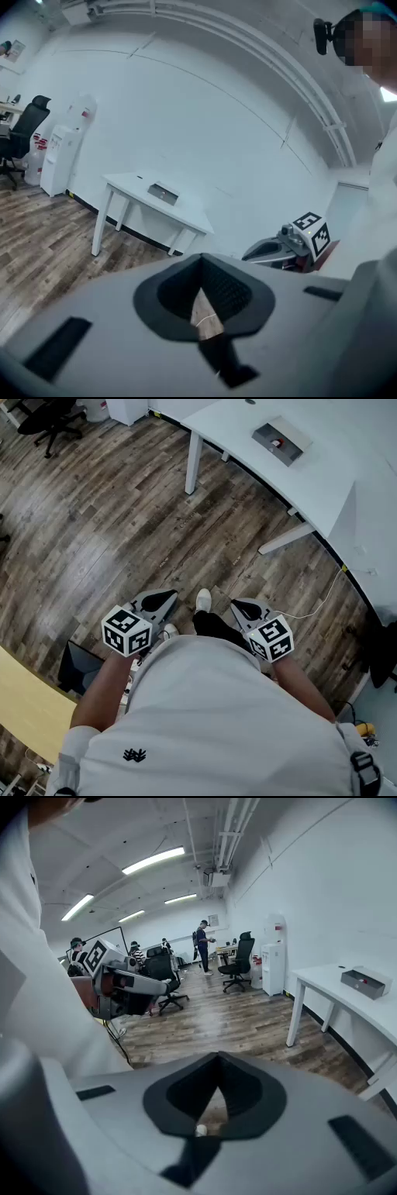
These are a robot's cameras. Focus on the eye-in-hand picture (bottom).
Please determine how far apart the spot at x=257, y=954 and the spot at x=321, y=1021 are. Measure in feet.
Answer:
6.4 feet
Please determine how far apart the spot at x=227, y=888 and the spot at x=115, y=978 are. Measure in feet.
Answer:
15.1 feet
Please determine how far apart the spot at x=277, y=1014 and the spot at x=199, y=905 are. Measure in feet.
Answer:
16.1 feet
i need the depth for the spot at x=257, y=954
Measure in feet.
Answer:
7.7 feet
